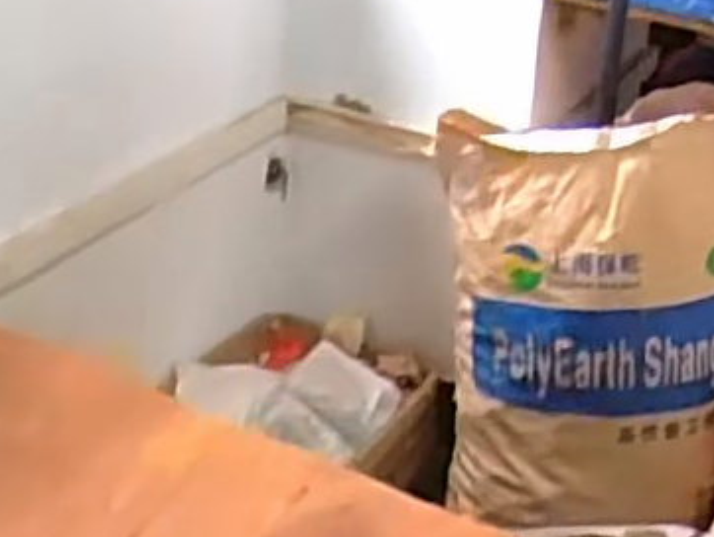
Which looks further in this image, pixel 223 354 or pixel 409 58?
pixel 223 354

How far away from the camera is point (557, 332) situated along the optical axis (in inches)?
56.60

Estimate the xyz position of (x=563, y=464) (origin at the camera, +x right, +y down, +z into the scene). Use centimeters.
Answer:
(25.7, 24.5, 151.6)

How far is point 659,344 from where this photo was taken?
4.716 feet

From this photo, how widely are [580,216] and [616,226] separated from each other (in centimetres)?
4.3

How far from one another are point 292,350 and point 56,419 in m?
0.97

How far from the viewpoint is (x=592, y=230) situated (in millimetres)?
1400

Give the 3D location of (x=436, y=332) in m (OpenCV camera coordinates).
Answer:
(0.116, 0.093, 1.773)

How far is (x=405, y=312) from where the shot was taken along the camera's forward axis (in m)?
1.79

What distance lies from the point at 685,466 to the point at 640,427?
0.251ft

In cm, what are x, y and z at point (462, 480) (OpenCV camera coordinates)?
(13.9, 27.9, 160.9)

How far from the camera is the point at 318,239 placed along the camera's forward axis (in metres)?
1.81

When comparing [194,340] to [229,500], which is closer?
[229,500]

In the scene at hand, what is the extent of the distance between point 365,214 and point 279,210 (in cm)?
13.0

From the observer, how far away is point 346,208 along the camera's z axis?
5.864ft

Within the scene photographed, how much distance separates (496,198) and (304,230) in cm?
44.9

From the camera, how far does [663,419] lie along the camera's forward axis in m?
1.46

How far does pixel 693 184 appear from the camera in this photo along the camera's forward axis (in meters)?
1.40

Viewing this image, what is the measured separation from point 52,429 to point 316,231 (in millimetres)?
957

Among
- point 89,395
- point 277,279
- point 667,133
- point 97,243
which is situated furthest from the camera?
point 277,279

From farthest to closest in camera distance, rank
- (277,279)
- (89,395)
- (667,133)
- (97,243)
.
1. (277,279)
2. (97,243)
3. (667,133)
4. (89,395)

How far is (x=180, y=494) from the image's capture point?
32.57 inches

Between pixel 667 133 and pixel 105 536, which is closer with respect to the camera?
pixel 105 536
